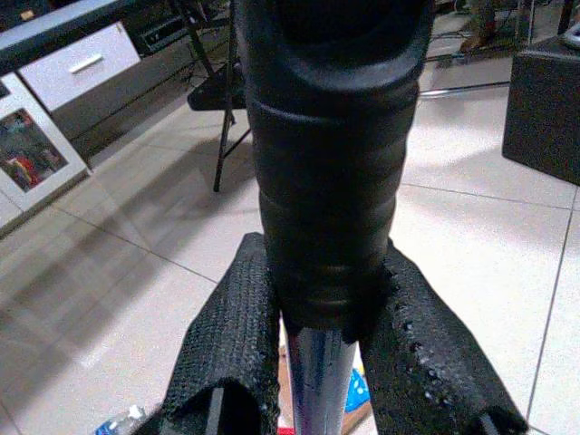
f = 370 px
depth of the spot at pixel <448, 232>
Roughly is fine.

0.91 m or so.

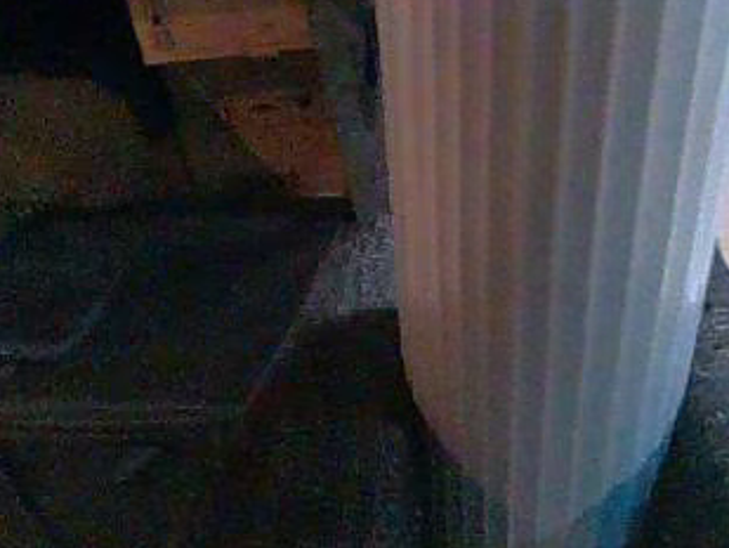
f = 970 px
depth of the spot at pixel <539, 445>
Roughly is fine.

0.06 m or so.

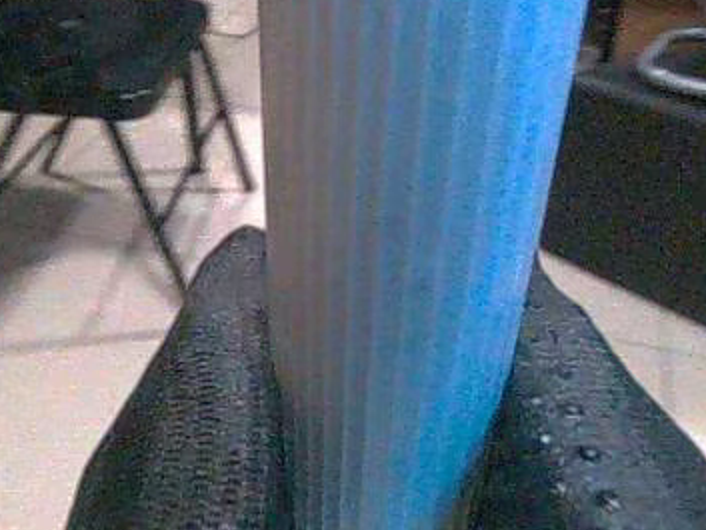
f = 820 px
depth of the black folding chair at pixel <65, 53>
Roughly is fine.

0.98 m or so.

